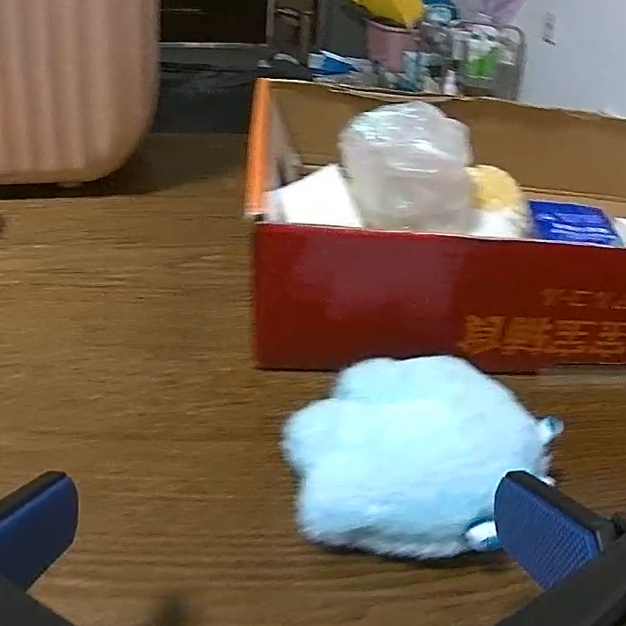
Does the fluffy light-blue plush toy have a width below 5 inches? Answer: Yes.
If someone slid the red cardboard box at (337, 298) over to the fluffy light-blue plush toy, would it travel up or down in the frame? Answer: Down.
